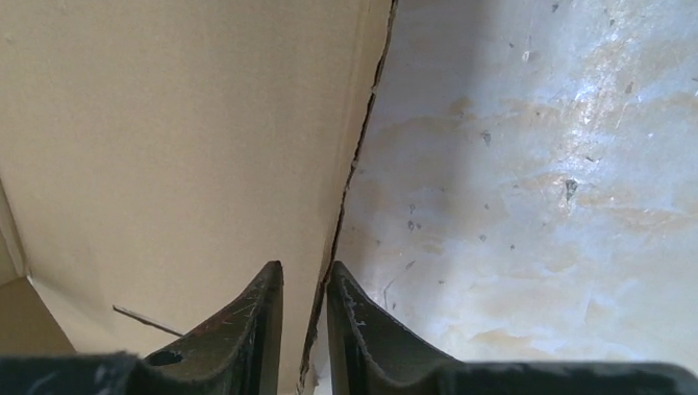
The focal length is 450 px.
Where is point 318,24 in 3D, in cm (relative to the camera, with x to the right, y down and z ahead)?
(-0.9, -5.2, 13.6)

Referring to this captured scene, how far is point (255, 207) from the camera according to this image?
178mm

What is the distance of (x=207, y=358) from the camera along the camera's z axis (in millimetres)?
71

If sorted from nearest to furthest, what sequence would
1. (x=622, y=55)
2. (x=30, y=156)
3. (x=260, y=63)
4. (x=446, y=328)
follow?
(x=622, y=55)
(x=260, y=63)
(x=446, y=328)
(x=30, y=156)

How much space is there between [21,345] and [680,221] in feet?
1.075

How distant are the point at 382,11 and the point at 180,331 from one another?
0.631ft

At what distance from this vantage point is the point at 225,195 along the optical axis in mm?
180

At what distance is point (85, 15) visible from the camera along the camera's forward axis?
160mm

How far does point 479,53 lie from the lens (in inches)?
5.17

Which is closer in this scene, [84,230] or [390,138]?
[390,138]

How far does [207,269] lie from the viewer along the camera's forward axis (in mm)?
205

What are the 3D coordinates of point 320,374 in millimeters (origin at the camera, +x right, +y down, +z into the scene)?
(-15, 89, 224)

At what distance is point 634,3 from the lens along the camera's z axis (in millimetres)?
116

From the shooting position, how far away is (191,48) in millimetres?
154

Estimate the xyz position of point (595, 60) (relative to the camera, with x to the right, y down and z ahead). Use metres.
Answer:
(0.065, -0.036, 0.124)

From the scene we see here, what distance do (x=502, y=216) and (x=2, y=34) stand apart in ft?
0.688

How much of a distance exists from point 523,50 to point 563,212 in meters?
0.053

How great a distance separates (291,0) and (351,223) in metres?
0.081

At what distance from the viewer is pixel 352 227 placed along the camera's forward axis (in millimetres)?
174

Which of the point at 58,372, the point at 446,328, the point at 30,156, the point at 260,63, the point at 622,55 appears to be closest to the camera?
the point at 58,372

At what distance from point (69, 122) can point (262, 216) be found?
97 mm

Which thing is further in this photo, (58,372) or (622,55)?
(622,55)

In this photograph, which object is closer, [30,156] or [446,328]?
[446,328]
